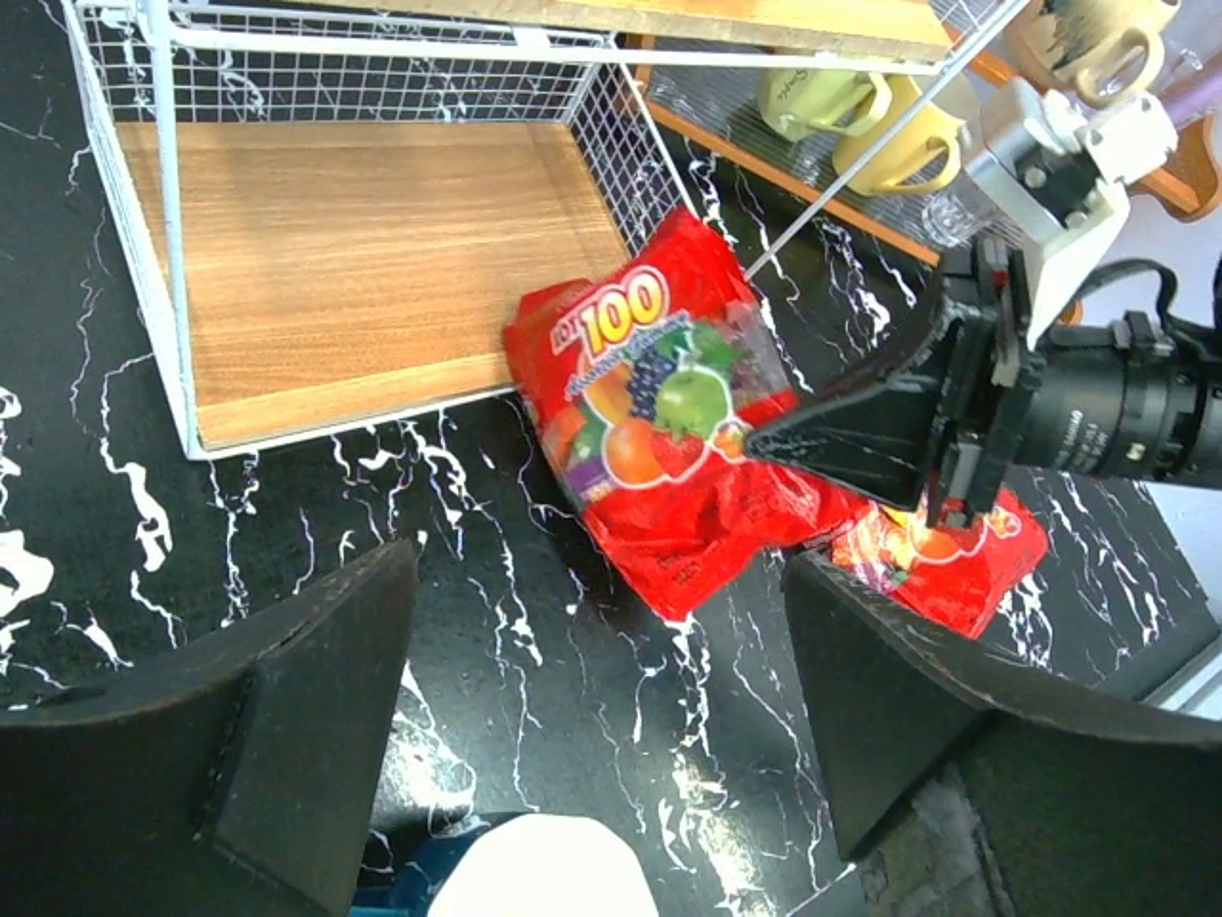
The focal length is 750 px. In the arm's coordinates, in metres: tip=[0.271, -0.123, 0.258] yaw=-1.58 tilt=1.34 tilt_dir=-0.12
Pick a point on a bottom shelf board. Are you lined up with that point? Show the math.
Bottom shelf board: at (363, 256)
Spot straight below the gripper: (385, 709)
Offset right in the image ≈ -0.049 m
Offset up in the image ≈ 0.242 m
Image right, in the arm's axes = (cos(yaw), sin(yaw)) = (cos(-1.58), sin(-1.58)) = (-0.009, -1.000)
Image up, in the arm's axes = (-sin(yaw), cos(yaw)) = (1.000, -0.009)
Move = offset right × image right + offset up × image up = -0.049 × (-0.009, -1.000) + 0.242 × (1.000, -0.009) = (0.242, 0.047) m
New position = tip + move = (0.271, -0.123) + (0.242, 0.047) = (0.513, -0.076) m
Distance to move = √(0.242² + 0.047²) = 0.247 m
Lined up (within 0.02 m)? 0.247 ≥ 0.02, so no
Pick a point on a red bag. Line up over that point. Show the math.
Red bag: at (646, 371)
Spot straight below the gripper: (385, 709)
Offset right in the image ≈ 0.084 m
Offset up in the image ≈ 0.150 m
Image right, in the arm's axes = (cos(yaw), sin(yaw)) = (cos(-1.58), sin(-1.58)) = (-0.009, -1.000)
Image up, in the arm's axes = (-sin(yaw), cos(yaw)) = (1.000, -0.009)
Move = offset right × image right + offset up × image up = 0.084 × (-0.009, -1.000) + 0.150 × (1.000, -0.009) = (0.149, -0.085) m
New position = tip + move = (0.271, -0.123) + (0.149, -0.085) = (0.420, -0.208) m
Distance to move = √(0.149² + (-0.085)²) = 0.172 m
Lined up already (within 0.02 m)? 0.172 ≥ 0.02, so no
